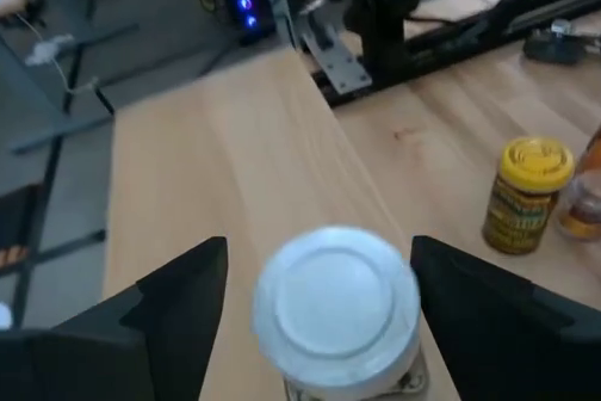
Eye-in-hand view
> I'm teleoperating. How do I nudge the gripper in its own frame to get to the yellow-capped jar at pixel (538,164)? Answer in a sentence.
The TCP reaches the yellow-capped jar at pixel (538,164) after a tool-frame translation of 0.172 metres right, 0.023 metres down and 0.175 metres forward.
